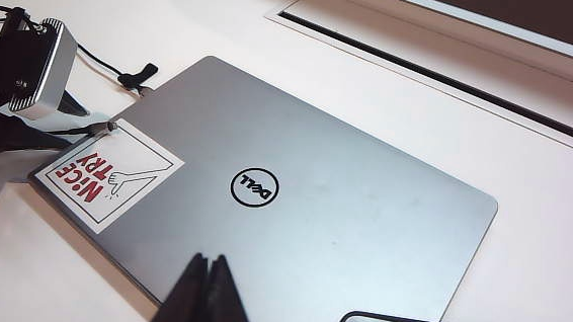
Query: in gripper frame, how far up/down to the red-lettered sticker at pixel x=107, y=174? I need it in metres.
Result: 0.182 m down.
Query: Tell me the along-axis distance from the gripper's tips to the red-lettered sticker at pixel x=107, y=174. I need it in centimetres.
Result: ~23.7 cm.
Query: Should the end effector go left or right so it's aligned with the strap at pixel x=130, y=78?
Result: Left.
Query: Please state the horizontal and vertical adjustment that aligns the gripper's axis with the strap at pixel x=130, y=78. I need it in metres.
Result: 0.137 m to the left, 0.169 m down.
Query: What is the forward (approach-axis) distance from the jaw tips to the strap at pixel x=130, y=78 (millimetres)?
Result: ~380 mm.
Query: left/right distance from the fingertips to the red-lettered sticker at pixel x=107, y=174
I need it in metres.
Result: 0.122 m to the left.
